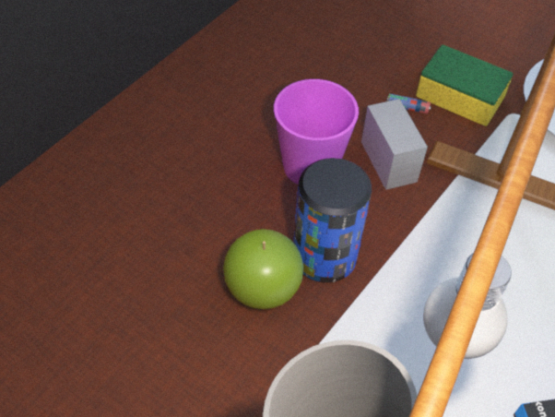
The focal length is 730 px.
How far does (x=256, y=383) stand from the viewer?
0.671m

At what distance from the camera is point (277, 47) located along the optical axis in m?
0.944

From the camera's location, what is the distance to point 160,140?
0.844 meters

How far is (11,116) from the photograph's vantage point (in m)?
0.757

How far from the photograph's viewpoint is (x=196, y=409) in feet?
2.148

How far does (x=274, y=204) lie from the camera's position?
79.4 cm

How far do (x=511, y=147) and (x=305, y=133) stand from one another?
8.69 inches

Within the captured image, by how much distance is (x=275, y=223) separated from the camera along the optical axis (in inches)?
30.65

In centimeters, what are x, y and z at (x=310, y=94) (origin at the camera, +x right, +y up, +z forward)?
(3.5, 12.2, 79.0)

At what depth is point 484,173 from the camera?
0.811 meters

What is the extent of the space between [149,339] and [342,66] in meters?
0.431

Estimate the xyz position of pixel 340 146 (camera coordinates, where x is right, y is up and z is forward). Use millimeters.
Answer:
(65, 64, 754)

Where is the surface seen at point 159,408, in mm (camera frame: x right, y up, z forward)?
(-106, -179, 654)

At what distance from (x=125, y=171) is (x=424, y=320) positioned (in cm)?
46.4

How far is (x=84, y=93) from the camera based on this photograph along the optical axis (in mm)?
833

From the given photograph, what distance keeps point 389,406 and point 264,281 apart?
25.1 cm
